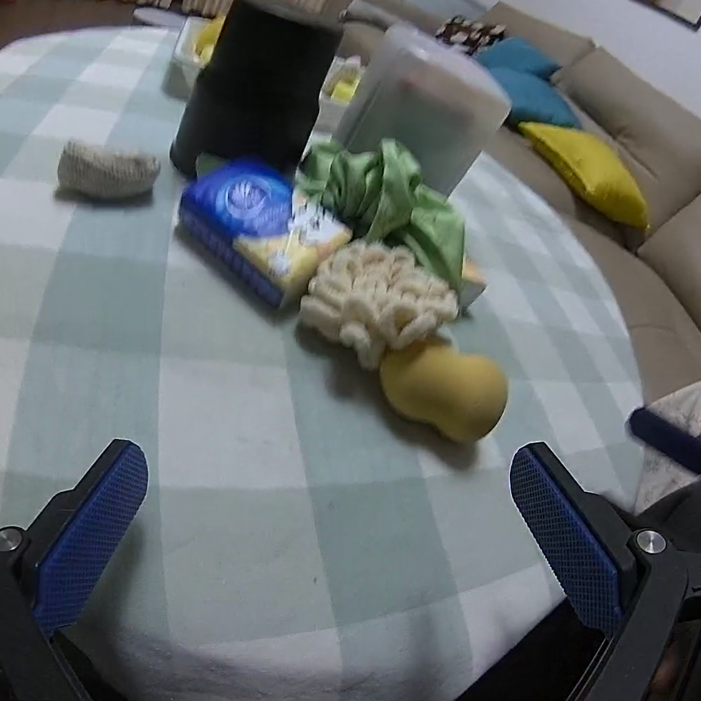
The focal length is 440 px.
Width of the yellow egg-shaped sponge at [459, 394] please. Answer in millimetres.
It's about 32 mm across.
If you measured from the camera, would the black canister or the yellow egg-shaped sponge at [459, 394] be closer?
The yellow egg-shaped sponge is closer.
